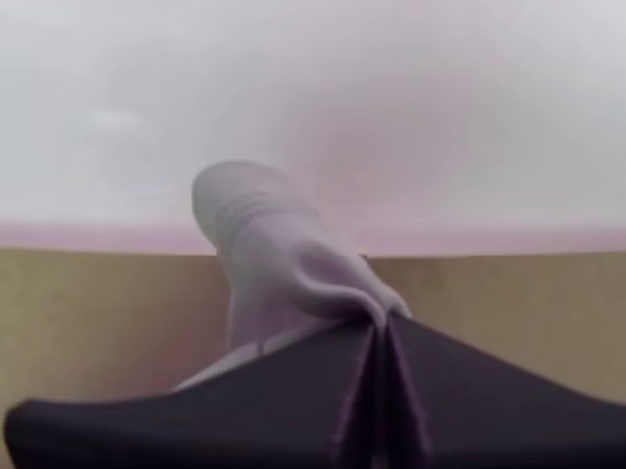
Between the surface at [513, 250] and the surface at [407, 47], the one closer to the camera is the surface at [407, 47].
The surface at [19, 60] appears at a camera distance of 17.1 centimeters.
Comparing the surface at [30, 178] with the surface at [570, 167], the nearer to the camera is the surface at [30, 178].
